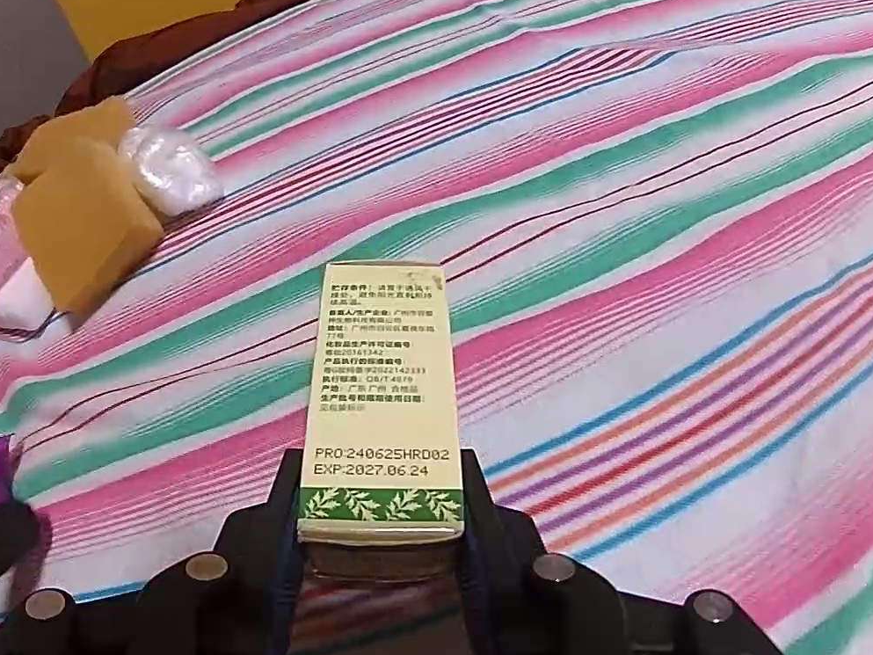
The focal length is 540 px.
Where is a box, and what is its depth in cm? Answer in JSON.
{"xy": [381, 462], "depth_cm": 9.8}
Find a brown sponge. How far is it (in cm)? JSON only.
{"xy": [83, 224], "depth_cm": 21.2}
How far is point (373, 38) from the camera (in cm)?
31.9
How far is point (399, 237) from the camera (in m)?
0.196
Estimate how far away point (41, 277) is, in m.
0.209
